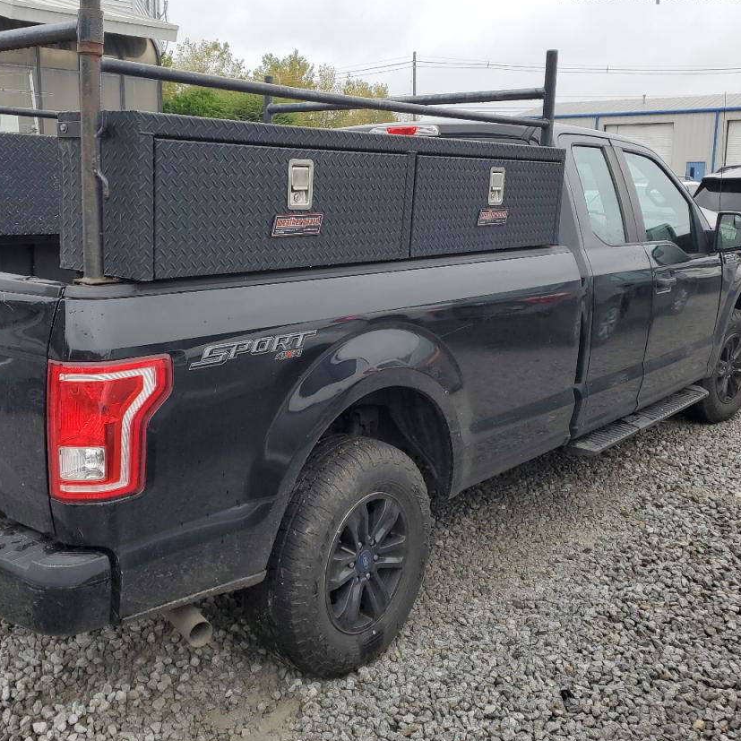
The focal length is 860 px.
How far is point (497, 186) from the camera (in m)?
3.432
